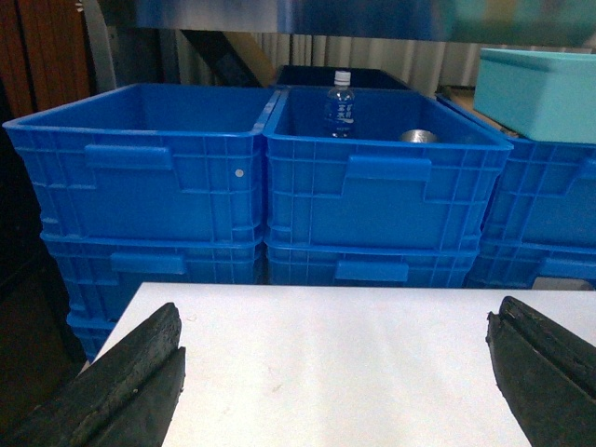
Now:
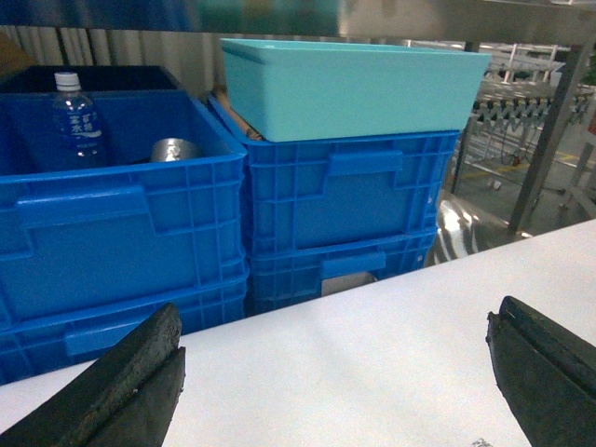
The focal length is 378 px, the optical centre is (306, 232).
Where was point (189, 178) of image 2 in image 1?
[465, 159]
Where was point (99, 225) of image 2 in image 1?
[389, 185]
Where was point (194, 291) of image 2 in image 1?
[435, 254]
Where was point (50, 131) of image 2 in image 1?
[313, 116]
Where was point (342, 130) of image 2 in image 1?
out of view
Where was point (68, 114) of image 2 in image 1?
[338, 103]
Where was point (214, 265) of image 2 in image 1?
[456, 236]
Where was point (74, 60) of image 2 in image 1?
[297, 62]
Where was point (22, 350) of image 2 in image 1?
[308, 265]
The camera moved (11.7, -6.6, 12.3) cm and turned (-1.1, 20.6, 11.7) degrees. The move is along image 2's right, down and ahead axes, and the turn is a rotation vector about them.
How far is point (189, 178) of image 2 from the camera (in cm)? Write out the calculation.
In image 1: (465, 159)
Lens distortion: small
Without the rotation = (465, 159) rotated by (1.1, -20.6, -11.7) degrees = (305, 142)
Shift in x = 305 - 189 = 116 px
Pixels from centre = 305 - 306 = -1 px
Depth = (focal length * move right - pixels from centre * move ahead) / shift = (378 * 11.7 - (-1) * 12.3) / 116 = (4422.6 - (-12.3)) / 116 = 4434.9 / 116 = 38.2 cm
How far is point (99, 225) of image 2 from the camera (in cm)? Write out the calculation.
In image 1: (389, 185)
Lens distortion: small
Without the rotation = (389, 185) rotated by (1.1, -20.6, -11.7) degrees = (240, 176)
Shift in x = 240 - 99 = 141 px
Pixels from centre = 240 - 306 = -66 px
Depth = (focal length * move right - pixels from centre * move ahead) / shift = (378 * 11.7 - (-66) * 12.3) / 141 = (4422.6 - (-811.8)) / 141 = 5234.4 / 141 = 37.1 cm
